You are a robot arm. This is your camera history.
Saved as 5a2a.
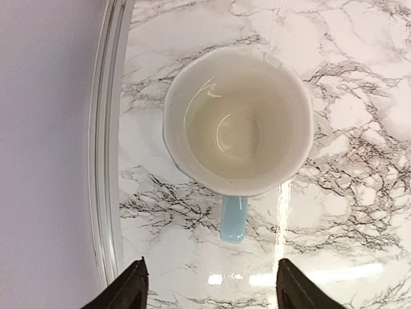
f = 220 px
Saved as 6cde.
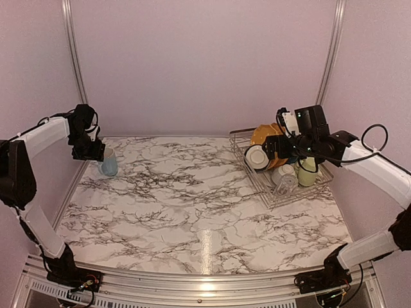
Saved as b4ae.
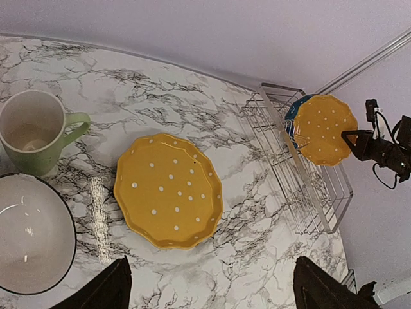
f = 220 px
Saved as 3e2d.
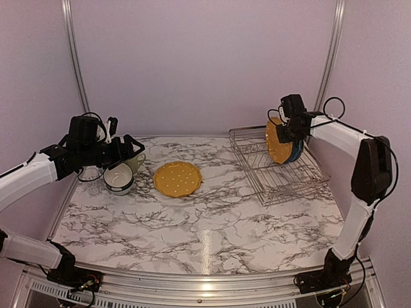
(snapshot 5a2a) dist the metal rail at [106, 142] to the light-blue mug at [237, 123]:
159 mm
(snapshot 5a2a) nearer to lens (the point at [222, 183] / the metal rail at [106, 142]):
The point at [222, 183]
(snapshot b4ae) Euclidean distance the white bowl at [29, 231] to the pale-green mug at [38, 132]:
134 mm
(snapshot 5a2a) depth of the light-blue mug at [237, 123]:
221 mm
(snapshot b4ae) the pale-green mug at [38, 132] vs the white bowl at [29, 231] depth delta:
37 mm
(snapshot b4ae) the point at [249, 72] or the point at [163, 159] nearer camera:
The point at [163, 159]
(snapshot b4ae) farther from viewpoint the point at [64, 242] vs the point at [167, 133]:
The point at [167, 133]
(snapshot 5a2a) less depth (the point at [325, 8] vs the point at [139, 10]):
The point at [325, 8]
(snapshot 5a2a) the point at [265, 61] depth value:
110 mm
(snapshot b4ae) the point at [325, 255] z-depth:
573 mm
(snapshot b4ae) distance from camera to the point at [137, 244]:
288 mm
